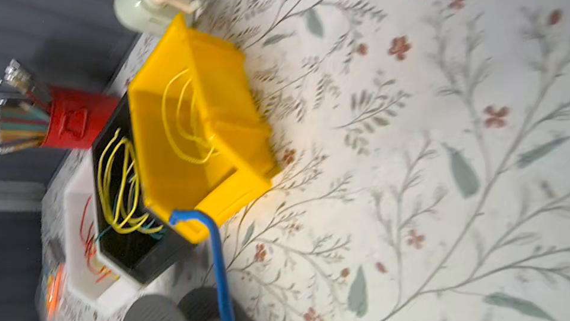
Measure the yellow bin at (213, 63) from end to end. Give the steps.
True size ≈ 19.1 cm
Edge pixels: (175, 17), (219, 223)
Size in pixels = sqrt((219 - 175)^2 + (223 - 17)^2) = 211 px
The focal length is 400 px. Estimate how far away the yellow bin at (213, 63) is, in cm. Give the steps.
Distance = focal length * true size / size in pixels = 400 * 19.1 / 211 = 36.2 cm
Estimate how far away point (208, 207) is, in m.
0.379
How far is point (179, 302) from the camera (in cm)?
46.4
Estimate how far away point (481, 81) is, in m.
0.245
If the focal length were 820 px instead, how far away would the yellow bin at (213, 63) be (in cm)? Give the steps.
Distance = focal length * true size / size in pixels = 820 * 19.1 / 211 = 74.2 cm
